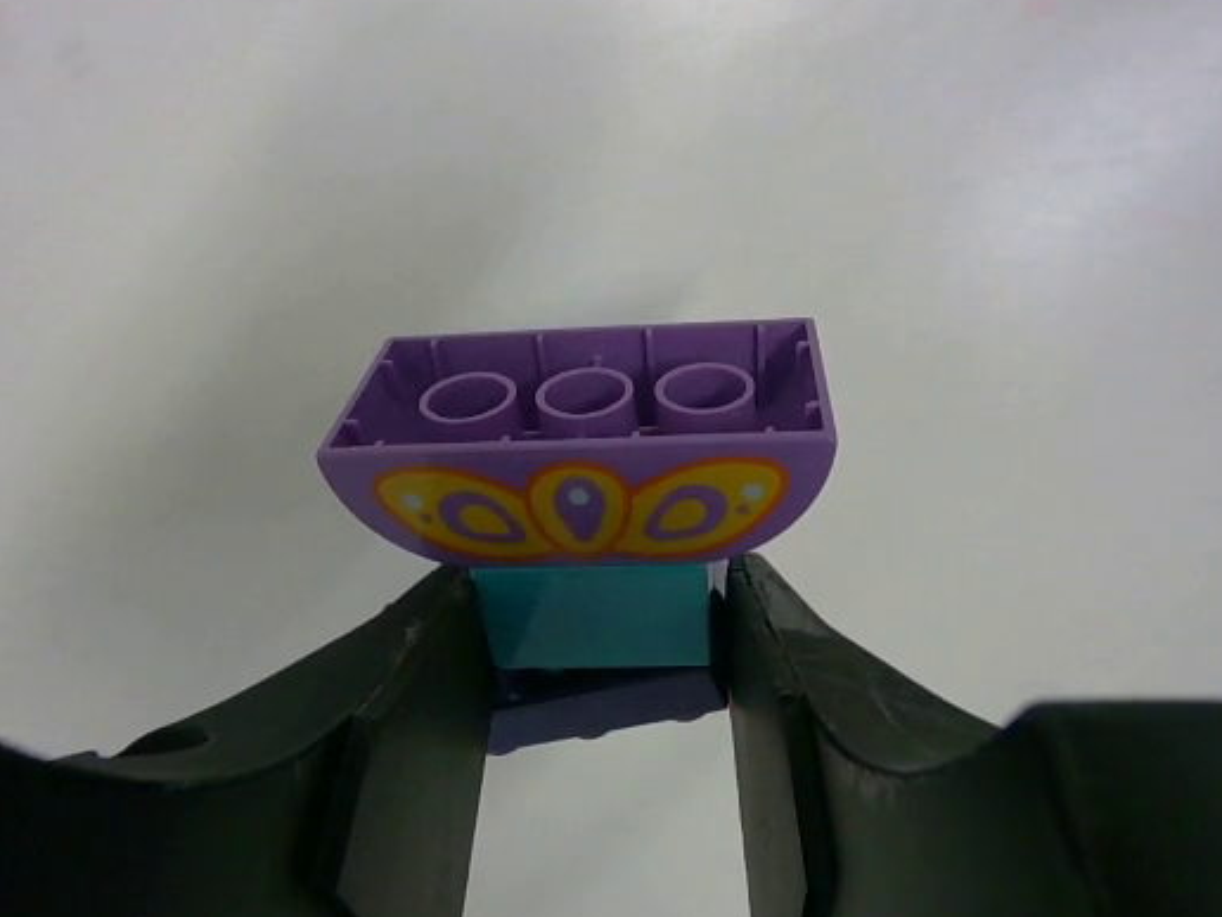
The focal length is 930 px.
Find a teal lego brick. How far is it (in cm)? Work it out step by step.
Location: (552, 617)
Edges: (485, 620), (710, 615)
Apparent size = √((710 - 485)² + (620 - 615)²) = 225 px
True size ≈ 3.1 cm
Distance = focal length × true size / apparent size = 930 × 3.1 / 225 = 12.8 cm
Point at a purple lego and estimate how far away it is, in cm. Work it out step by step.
Location: (673, 444)
Edges: (318, 459), (834, 437)
Apparent size = √((834 - 318)² + (459 - 437)²) = 516 px
True size ≈ 6.1 cm
Distance = focal length × true size / apparent size = 930 × 6.1 / 516 = 11.0 cm
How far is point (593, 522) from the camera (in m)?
0.114
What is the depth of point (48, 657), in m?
0.229
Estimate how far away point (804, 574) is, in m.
0.236
